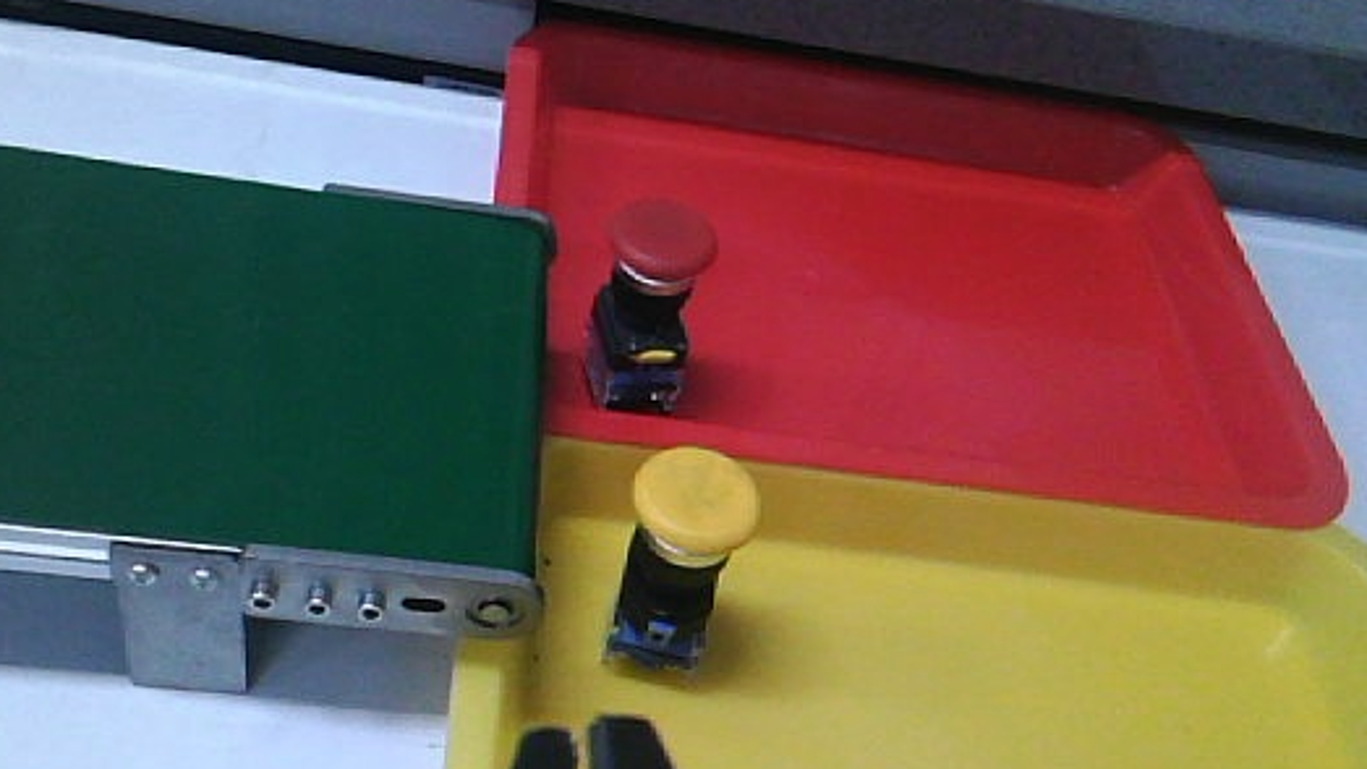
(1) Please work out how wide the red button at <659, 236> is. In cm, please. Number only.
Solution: 3.6
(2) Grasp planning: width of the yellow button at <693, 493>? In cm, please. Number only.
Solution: 3.6
